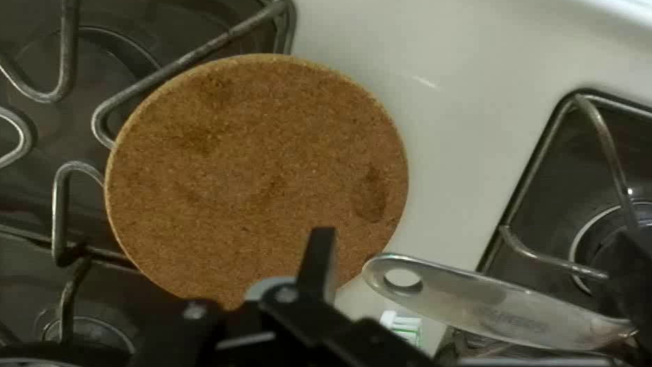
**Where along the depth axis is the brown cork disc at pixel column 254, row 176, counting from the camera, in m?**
It's about 0.313 m away.

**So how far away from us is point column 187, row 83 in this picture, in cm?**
Roughly 28.0 cm from the viewpoint.

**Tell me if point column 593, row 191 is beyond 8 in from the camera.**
Yes

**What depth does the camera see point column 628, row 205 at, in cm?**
Its depth is about 31.8 cm.

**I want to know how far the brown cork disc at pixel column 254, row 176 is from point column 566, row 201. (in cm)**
About 21.1 cm, straight-line.

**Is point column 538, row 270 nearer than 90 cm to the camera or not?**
Yes

